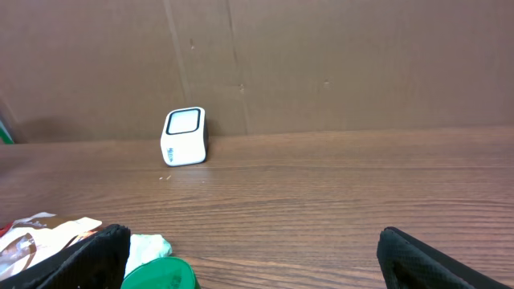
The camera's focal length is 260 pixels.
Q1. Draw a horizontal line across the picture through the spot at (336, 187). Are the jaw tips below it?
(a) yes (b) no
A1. a

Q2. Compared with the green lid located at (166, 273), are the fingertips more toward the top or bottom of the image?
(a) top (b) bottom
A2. a

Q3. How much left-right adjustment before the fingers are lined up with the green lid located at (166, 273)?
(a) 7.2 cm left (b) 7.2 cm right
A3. a

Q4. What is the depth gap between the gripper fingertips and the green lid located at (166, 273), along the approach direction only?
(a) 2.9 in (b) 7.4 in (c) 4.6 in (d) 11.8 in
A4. a

